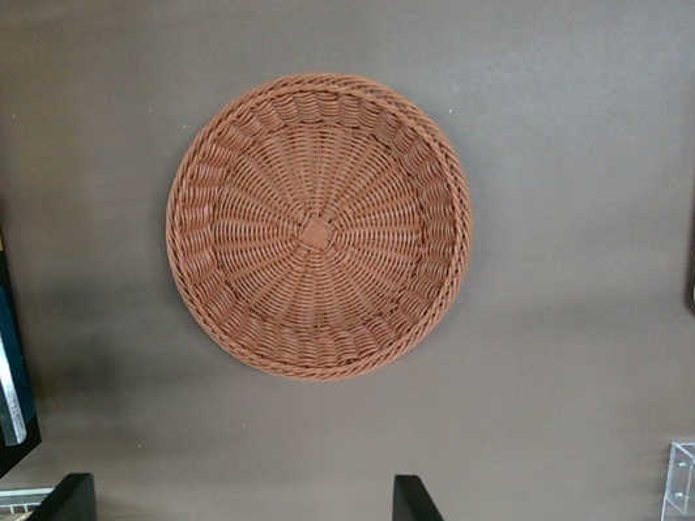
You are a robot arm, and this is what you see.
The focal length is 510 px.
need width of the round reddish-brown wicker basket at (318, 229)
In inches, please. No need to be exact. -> approximately 11 in
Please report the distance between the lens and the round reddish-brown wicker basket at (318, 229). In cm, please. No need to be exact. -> approximately 52 cm
